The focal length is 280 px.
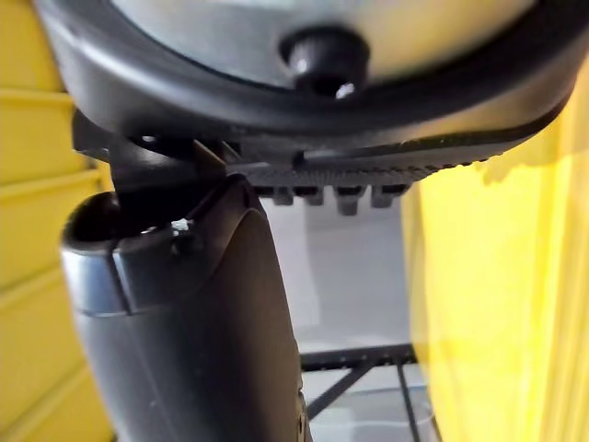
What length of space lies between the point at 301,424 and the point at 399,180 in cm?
9.0

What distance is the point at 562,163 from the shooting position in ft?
0.388

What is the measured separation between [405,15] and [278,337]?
0.078m

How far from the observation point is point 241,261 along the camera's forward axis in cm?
6.3

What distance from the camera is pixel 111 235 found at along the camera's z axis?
0.171 feet

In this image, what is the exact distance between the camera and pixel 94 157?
7.3 centimetres

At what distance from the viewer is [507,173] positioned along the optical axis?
0.484 ft

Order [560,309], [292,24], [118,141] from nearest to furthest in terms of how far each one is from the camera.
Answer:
[292,24], [118,141], [560,309]

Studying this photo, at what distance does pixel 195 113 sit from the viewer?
5.3 cm

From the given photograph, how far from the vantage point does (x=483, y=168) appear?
171 millimetres

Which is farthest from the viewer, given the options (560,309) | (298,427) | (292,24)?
(560,309)

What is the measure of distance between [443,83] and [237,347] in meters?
0.072

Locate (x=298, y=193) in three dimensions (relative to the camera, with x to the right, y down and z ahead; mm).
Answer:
(0, -11, 95)

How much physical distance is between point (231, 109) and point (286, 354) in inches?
2.72

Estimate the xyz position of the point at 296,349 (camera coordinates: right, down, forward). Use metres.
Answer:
(-0.001, 0.043, 0.096)

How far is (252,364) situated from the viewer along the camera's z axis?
0.216 feet

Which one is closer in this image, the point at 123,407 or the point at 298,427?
the point at 123,407

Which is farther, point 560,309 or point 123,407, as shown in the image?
point 560,309

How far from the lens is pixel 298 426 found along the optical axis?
0.092 meters

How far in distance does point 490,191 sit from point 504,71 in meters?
0.127

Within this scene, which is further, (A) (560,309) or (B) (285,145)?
(A) (560,309)

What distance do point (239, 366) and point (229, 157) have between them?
5.1 centimetres

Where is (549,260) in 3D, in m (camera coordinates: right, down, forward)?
(0.126, 0.018, 0.139)
